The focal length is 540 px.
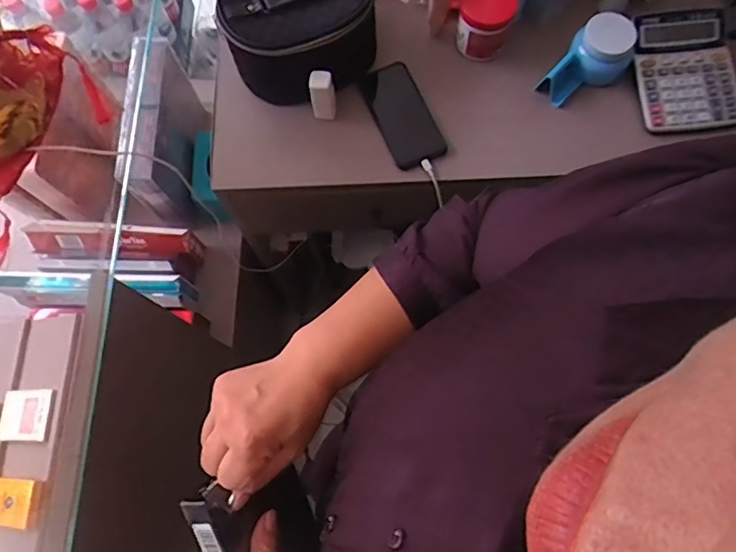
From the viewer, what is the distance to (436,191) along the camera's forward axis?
76.9cm

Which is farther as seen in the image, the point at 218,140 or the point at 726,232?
the point at 218,140

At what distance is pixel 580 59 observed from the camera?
778 mm

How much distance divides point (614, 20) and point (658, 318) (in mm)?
669

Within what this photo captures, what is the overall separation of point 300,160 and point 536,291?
0.557 metres

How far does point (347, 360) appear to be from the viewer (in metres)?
0.437

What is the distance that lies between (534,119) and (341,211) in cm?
32.2

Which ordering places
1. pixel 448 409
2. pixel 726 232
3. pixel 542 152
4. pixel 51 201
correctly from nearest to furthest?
1. pixel 726 232
2. pixel 448 409
3. pixel 542 152
4. pixel 51 201

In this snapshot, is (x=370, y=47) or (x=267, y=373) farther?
(x=370, y=47)

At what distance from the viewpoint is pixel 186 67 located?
52.96 inches

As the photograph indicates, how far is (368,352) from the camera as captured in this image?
1.447 ft

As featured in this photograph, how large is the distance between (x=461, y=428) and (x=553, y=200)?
0.157 metres

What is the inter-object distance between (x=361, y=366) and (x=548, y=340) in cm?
19.3

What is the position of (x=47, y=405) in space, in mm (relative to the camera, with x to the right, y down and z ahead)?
(-419, 169, 716)

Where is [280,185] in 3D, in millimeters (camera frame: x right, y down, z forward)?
(-124, -130, 780)

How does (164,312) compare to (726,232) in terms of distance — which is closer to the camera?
(726,232)

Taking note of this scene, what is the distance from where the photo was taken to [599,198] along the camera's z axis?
0.994 ft

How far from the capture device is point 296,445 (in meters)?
0.413

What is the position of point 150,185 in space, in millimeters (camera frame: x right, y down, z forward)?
(-355, -148, 893)

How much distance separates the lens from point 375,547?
0.303 meters

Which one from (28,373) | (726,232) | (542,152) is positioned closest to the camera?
(726,232)

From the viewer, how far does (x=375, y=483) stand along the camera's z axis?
32.5cm

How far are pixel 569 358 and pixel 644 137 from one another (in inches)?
25.26
